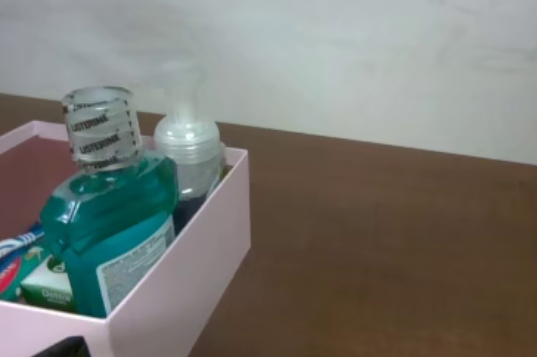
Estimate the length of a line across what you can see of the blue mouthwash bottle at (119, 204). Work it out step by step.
Physical size ≈ 6.0 cm
Edges: (55, 191), (171, 215)
Size in pixels = √((171 − 55)² + (215 − 191)²) = 118 px
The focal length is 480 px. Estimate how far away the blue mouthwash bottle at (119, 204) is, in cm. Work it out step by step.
Distance = focal length × physical size / size in pixels = 480 × 6.0 / 118 = 24.4 cm
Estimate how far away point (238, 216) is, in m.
0.373
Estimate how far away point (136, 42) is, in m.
0.644
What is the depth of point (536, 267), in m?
0.413
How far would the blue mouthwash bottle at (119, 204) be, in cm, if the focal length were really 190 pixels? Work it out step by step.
Distance = focal length × physical size / size in pixels = 190 × 6.0 / 118 = 9.7 cm
